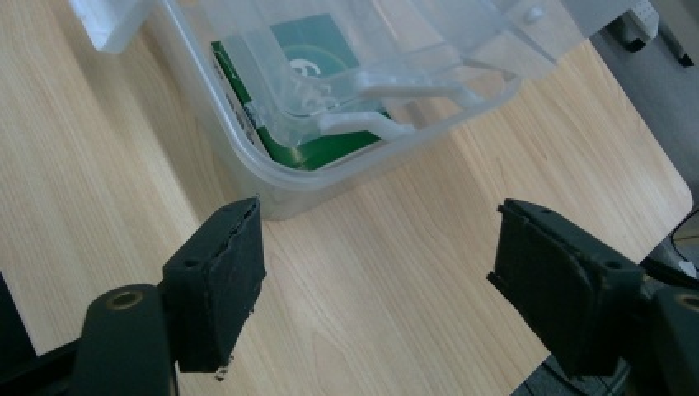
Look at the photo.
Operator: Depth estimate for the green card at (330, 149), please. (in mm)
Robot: 194 millimetres
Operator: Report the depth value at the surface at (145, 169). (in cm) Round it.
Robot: 23 centimetres
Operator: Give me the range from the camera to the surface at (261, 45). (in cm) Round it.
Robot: 17 centimetres
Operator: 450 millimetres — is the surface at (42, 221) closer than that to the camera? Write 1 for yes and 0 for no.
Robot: 1
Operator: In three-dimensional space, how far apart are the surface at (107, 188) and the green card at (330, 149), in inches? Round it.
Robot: 6 inches
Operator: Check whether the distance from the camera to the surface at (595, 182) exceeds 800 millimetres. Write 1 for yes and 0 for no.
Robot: 0
